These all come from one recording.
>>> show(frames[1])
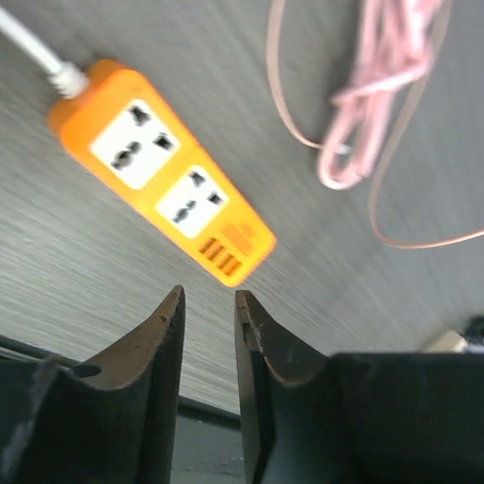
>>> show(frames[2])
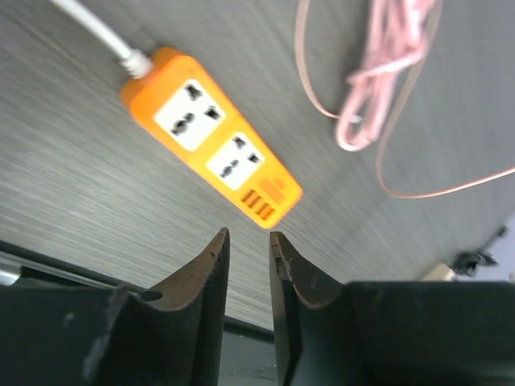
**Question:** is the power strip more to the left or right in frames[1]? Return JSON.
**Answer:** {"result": "left"}

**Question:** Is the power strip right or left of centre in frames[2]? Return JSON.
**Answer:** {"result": "left"}

